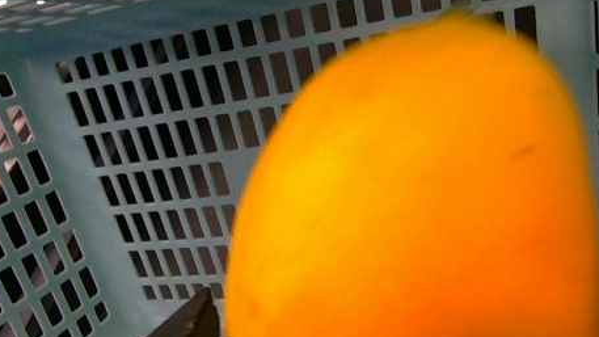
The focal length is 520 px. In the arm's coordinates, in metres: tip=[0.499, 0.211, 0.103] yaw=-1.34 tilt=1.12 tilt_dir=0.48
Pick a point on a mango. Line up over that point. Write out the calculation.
Mango: pixel (416, 257)
Where the gripper would land: (378, 300)
Gap right in the image ≈ 0.016 m
Gap up in the image ≈ -0.005 m (measured parallel to the ground, though from here the point appears above the landing spot)
Image right, in the arm's axes = (cos(yaw), sin(yaw)) = (cos(-1.34), sin(-1.34)) = (0.229, -0.973)
Image up, in the arm's axes = (-sin(yaw), cos(yaw)) = (0.973, 0.229)
Move = gap right × image right + gap up × image up = 0.016 × (0.229, -0.973) + (-0.005) × (0.973, 0.229) = (-0.001, -0.017) m
New position = tip + move = (0.499, 0.211) + (-0.001, -0.017) = (0.498, 0.194) m
Length of the move = √((-0.001)² + (-0.017)²) = 0.017 m
Lined up already (within 0.02 m)? 0.017 < 0.02, so yes
